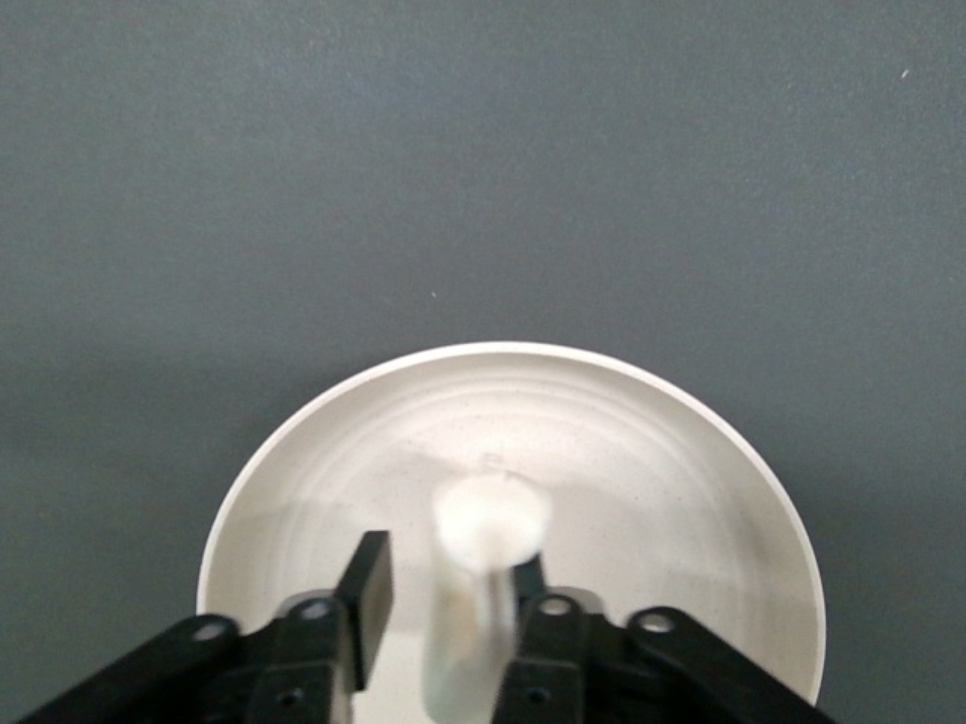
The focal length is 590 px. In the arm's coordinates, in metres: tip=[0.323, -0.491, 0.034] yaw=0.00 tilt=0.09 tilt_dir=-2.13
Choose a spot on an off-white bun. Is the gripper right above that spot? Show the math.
Off-white bun: pixel (491, 521)
Spot straight below the gripper: (451, 588)
Error right in the picture ≈ 0.012 m
Error up in the picture ≈ 0.020 m
Picture right, in the arm's axes = (cos(yaw), sin(yaw)) = (cos(0.00), sin(0.00)) = (1.000, 0.000)
Picture up, in the arm's axes = (-sin(yaw), cos(yaw)) = (0.000, 1.000)
Move = error right × picture right + error up × picture up = 0.012 × (1.000, 0.000) + 0.020 × (0.000, 1.000) = (0.012, 0.020) m
New position = tip + move = (0.323, -0.491) + (0.012, 0.020) = (0.335, -0.471) m
Distance to move = √(0.012² + 0.020²) = 0.023 m
Lined up (within 0.02 m)? 0.023 ≥ 0.02, so no
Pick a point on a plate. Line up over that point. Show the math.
Plate: pixel (604, 423)
Spot straight below the gripper: (451, 588)
Error right in the picture ≈ 0.047 m
Error up in the picture ≈ 0.041 m
Picture right, in the arm's axes = (cos(yaw), sin(yaw)) = (cos(0.00), sin(0.00)) = (1.000, 0.000)
Picture up, in the arm's axes = (-sin(yaw), cos(yaw)) = (0.000, 1.000)
Move = error right × picture right + error up × picture up = 0.047 × (1.000, 0.000) + 0.041 × (0.000, 1.000) = (0.047, 0.041) m
New position = tip + move = (0.323, -0.491) + (0.047, 0.041) = (0.370, -0.450) m
Distance to move = √(0.047² + 0.041²) = 0.062 m
Lined up to begin with (within 0.02 m)? 0.062 ≥ 0.02, so no
